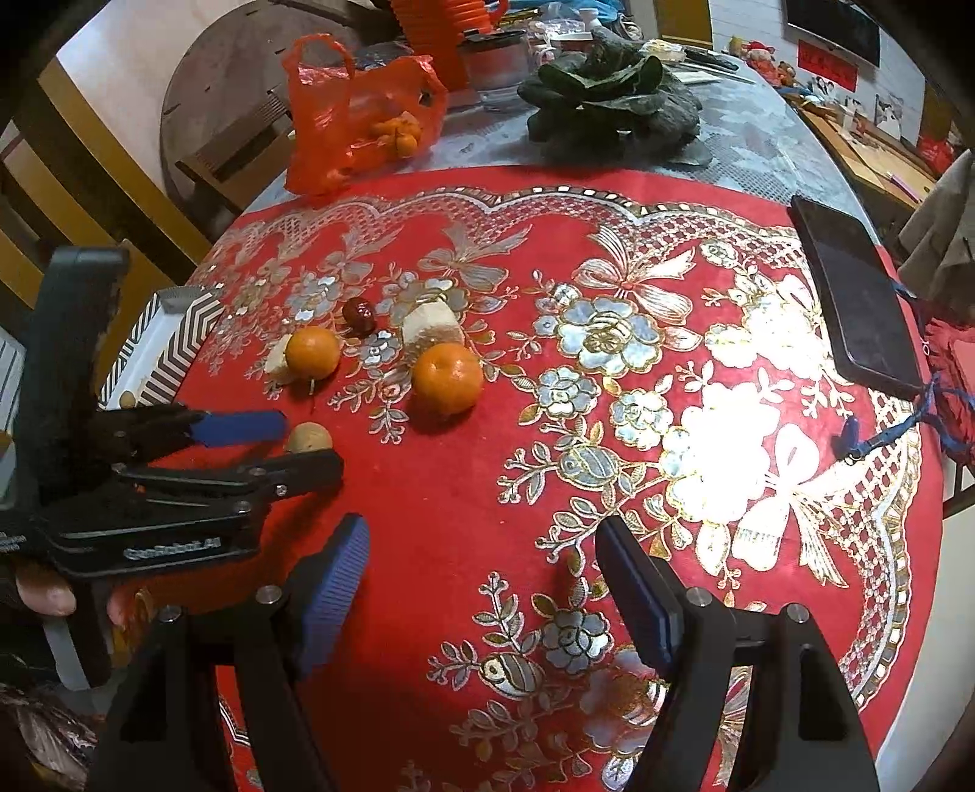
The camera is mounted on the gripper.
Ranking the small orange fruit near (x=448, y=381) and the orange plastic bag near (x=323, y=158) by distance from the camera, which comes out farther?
orange plastic bag

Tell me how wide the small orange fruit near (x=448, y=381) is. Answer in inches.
1.3

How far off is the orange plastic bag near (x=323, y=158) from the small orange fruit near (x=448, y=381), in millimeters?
350

